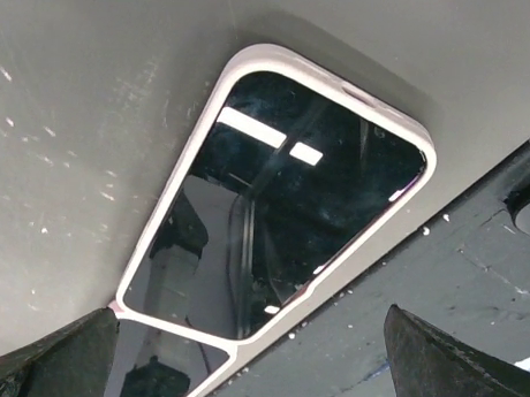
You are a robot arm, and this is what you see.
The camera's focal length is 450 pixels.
* **range to the phone @ 297,165 from gripper tips (inches):** 2.1
